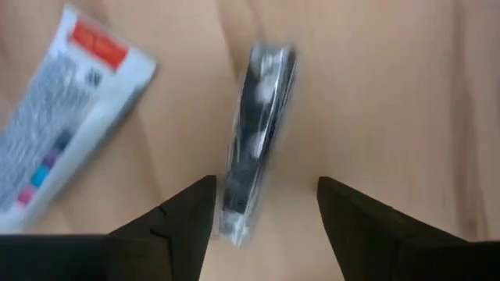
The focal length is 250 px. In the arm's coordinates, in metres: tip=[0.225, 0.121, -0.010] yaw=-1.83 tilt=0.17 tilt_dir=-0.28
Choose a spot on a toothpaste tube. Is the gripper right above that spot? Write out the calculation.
Toothpaste tube: at (71, 117)
Going straight down, the gripper lands at: (271, 182)
Offset right in the picture ≈ -0.082 m
Offset up in the picture ≈ 0.029 m
Picture right, in the arm's axes = (cos(yaw), sin(yaw)) = (cos(-1.83), sin(-1.83)) = (-0.256, -0.967)
Picture up, in the arm's axes = (-sin(yaw), cos(yaw)) = (0.967, -0.256)
Move = offset right · picture right + offset up · picture up = -0.082 · (-0.256, -0.967) + 0.029 · (0.967, -0.256) = (0.049, 0.072) m
Target = tip + move = (0.225, 0.121) + (0.049, 0.072) = (0.274, 0.193) m
Distance to move = √(0.049² + 0.072²) = 0.087 m
Lined up (within 0.02 m)? 0.087 ≥ 0.02, so no
